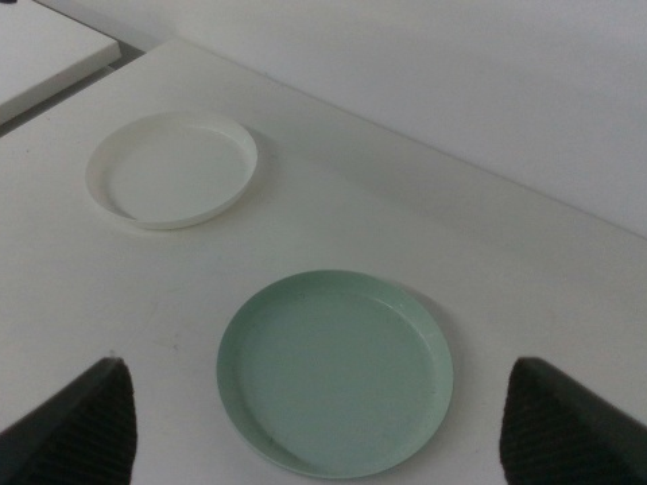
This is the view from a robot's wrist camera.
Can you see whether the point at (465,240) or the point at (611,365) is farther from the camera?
point at (465,240)

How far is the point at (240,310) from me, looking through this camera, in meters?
0.518

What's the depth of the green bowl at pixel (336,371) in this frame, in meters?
0.501

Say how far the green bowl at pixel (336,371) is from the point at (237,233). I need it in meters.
0.183

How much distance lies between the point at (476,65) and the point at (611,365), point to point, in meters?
0.297

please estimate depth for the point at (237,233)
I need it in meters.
0.606

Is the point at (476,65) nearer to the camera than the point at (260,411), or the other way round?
point at (260,411)

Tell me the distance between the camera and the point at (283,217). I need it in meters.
0.622

